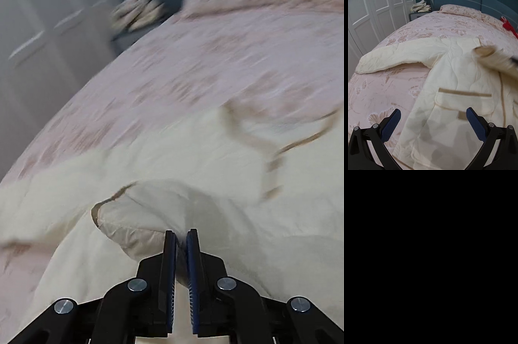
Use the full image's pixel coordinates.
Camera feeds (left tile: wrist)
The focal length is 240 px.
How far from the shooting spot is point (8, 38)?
923 mm

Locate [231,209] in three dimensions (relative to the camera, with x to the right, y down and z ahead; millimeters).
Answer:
(60, 37, 231)

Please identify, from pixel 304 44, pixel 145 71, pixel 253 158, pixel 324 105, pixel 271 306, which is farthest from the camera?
pixel 145 71

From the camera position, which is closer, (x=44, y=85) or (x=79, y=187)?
(x=79, y=187)

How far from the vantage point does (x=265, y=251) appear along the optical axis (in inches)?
7.63

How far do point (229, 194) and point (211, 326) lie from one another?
205mm

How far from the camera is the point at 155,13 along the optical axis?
138.7 cm

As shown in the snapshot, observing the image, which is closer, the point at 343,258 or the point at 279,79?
the point at 343,258

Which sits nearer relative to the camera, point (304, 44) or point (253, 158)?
point (253, 158)

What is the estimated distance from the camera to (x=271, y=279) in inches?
6.84

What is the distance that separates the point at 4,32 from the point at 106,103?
989mm

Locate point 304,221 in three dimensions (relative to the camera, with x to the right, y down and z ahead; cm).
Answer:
(12.7, 4.7, 20.1)

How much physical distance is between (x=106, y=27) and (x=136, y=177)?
1756 millimetres

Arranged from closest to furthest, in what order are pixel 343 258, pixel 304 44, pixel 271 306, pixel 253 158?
pixel 271 306 → pixel 343 258 → pixel 253 158 → pixel 304 44

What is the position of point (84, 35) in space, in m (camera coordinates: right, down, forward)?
(-0.623, -0.967, 1.402)

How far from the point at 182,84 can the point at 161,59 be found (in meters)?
0.238

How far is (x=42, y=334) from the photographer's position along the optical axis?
48 millimetres

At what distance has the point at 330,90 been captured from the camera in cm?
34.1

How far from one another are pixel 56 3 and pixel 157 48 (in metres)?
1.007

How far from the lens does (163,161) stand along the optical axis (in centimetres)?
31.9

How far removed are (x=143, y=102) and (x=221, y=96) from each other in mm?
188

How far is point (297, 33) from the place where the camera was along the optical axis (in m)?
0.552

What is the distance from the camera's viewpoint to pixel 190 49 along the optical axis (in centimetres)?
68.7
